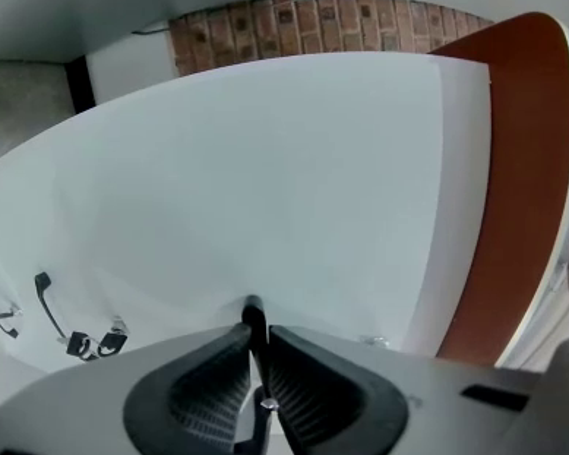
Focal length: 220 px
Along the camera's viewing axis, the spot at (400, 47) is 521 millimeters out.
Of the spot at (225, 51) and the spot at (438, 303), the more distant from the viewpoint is the spot at (225, 51).
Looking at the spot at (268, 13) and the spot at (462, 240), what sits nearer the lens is the spot at (462, 240).
